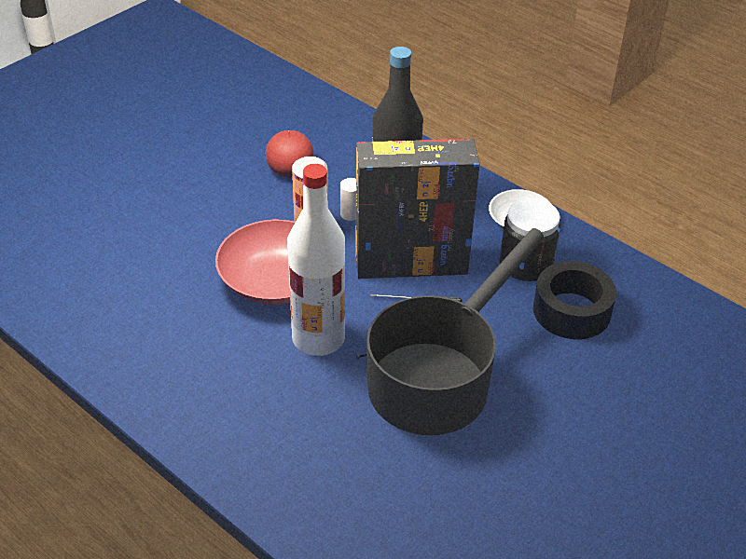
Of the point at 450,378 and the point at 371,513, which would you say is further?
the point at 450,378

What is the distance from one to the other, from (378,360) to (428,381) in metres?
0.077

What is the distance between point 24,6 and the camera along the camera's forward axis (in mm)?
2531

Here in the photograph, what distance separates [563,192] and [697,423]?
1364 millimetres

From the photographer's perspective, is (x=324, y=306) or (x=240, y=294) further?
(x=240, y=294)

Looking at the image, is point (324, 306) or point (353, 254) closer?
point (324, 306)

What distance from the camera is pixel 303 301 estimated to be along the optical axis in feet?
4.940

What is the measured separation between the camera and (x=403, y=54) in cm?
159.0

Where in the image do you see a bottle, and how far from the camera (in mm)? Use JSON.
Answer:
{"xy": [316, 270], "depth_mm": 1461}

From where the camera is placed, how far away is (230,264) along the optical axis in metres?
1.681

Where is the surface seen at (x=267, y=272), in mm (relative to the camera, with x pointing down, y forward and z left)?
(-11, 1690, 160)

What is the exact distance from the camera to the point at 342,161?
189.7 cm

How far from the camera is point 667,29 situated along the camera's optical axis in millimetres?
3369

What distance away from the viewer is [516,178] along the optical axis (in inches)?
111.61

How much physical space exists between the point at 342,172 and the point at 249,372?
464 mm

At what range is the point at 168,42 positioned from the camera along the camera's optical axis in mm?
2157

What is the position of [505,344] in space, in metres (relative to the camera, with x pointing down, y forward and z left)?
(0.093, 1.597, -0.190)

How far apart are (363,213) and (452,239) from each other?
145mm
